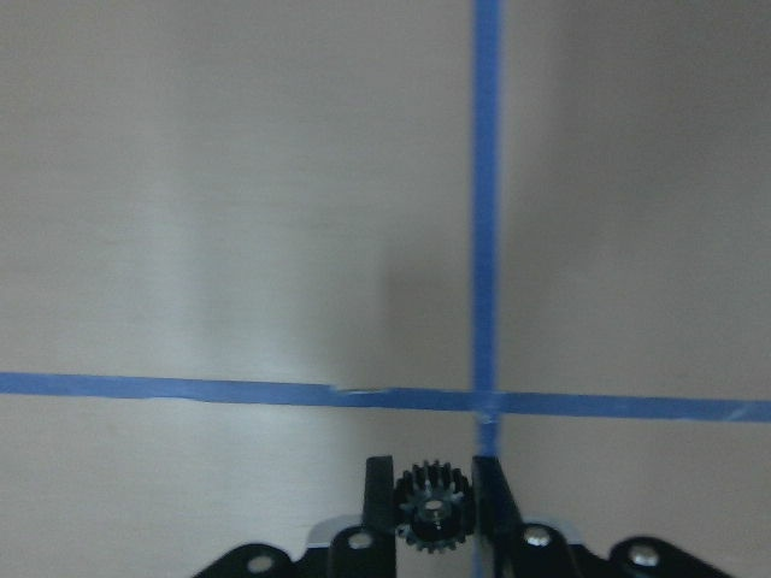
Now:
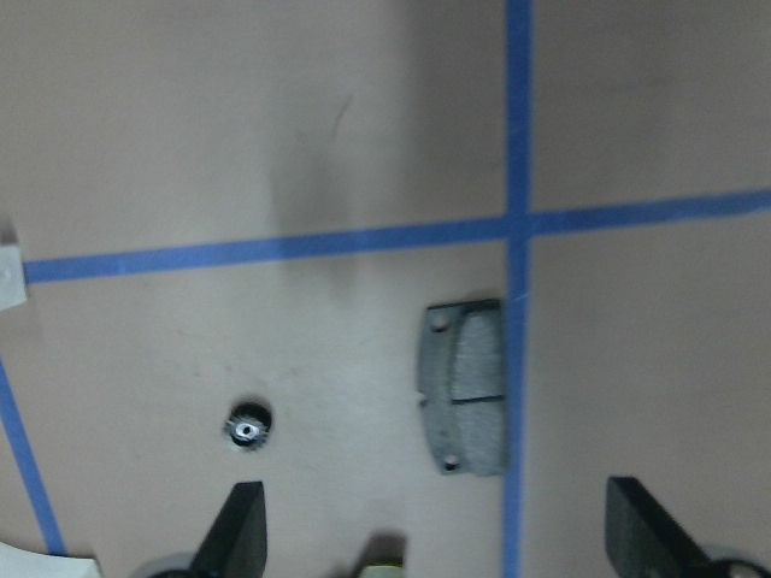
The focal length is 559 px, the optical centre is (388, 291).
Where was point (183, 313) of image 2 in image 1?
out of view
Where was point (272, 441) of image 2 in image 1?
out of view
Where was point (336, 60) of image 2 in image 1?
out of view
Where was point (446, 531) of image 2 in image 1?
out of view
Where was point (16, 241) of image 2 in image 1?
out of view
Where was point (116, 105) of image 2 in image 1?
out of view
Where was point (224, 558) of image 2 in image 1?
on the gripper
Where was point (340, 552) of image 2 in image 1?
out of view
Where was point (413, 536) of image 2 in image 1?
out of view
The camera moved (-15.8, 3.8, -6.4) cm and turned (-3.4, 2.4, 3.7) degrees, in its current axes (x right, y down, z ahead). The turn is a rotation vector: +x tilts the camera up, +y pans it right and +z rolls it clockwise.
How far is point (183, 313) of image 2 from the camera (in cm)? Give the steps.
Same point in image 1: out of view, so can't triangulate
Estimated depth ≈ 28.4 cm
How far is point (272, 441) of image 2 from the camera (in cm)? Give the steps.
Same point in image 1: out of view, so can't triangulate
Estimated depth ≈ 30.8 cm
